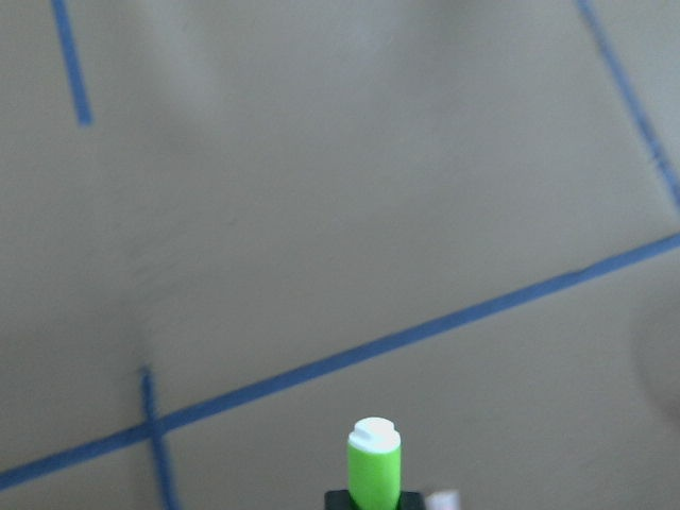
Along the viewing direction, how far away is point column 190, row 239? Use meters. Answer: The camera is 0.369 m from point column 190, row 239.
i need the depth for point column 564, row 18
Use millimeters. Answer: Point column 564, row 18 sits about 465 mm away.
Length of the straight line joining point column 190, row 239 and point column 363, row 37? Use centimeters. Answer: Around 24.2 cm.
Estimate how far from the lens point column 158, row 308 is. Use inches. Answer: Maybe 13.8 in.
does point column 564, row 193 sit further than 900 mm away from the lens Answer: nope
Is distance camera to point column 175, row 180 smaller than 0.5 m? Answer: yep
